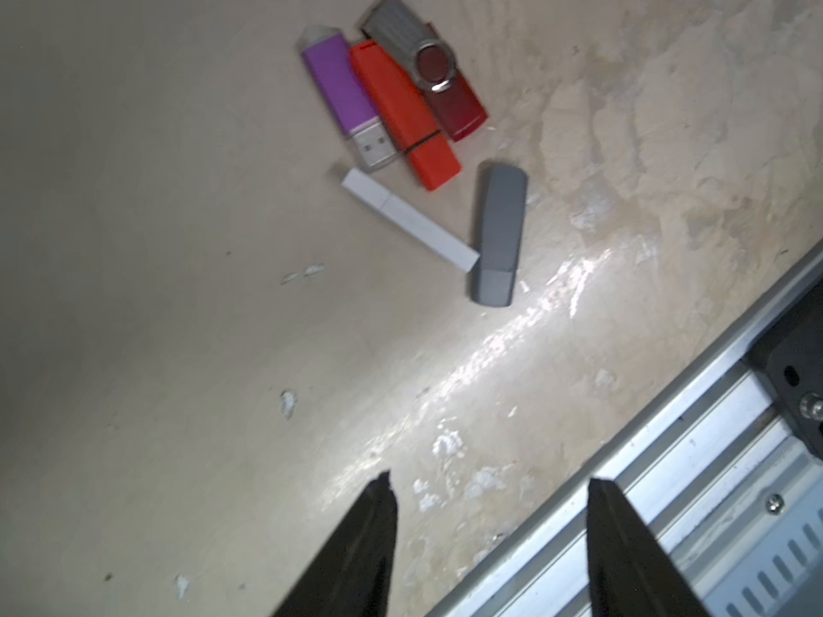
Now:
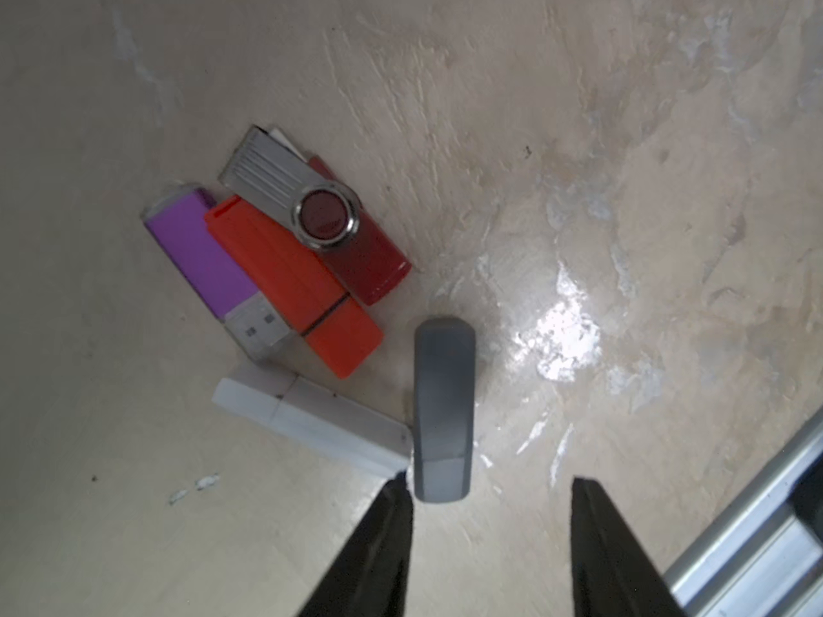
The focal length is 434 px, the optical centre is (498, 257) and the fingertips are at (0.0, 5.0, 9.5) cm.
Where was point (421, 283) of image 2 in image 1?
[490, 136]
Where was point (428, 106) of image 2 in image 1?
[508, 4]
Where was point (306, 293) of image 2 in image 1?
[411, 122]
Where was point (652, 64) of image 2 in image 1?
[669, 0]
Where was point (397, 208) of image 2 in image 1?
[479, 77]
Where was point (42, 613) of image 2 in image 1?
[172, 361]
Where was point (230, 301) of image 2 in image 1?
[357, 119]
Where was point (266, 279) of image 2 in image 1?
[387, 104]
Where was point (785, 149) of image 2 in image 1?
[759, 78]
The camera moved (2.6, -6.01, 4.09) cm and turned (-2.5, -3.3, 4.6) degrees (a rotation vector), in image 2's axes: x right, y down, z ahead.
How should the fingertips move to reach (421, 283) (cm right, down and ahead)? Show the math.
Same point in image 1: (490, 136)
Lens distortion: small
Without the rotation = (490, 136) rotated by (2.5, 3.3, -4.6) degrees = (504, 115)
Disparity in y = 115 − 283 = -168 px
Pixels from centre = 115 − 257 = -142 px
Depth = (focal length × move down − pixels from centre × move ahead) ÷ disparity = (434 × (-6.01) − (-142) × 4.09) ÷ (-168) = (-2608.34 − (-580.78)) ÷ (-168) = -2027.56 ÷ (-168) = 12.1 cm
Right of the camera = (x − centre x) × depth ÷ focal length = (421 − 498) × 12.1 ÷ 434 = -2.1 cm
Down from the camera = (y − centre y) × depth ÷ focal length = (283 − 257) × 12.1 ÷ 434 = 0.7 cm
Offset = (right, down, depth) − fingertips = (-2.1, 0.7, 12.1) − (0.0, 5.0, 9.5) = (-2.1, -4.3, 2.6) cm
Is that point where the fingertips would close? no
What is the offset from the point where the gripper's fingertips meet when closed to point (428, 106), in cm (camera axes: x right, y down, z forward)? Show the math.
Same point in image 1: (508, 4)
Lens distortion: small, but non-square pixels can throw off triangulation
Estimated depth ≈ 12.4 cm
Right of the camera ≈ -2.0 cm
Down from the camera ≈ -4.0 cm
Offset = (right, down, depth) − fingertips = (-2.0, -4.0, 12.4) − (0.0, 5.0, 9.5) = (-2.0, -9.0, 2.9) cm
Is that point where the fingertips would close? no
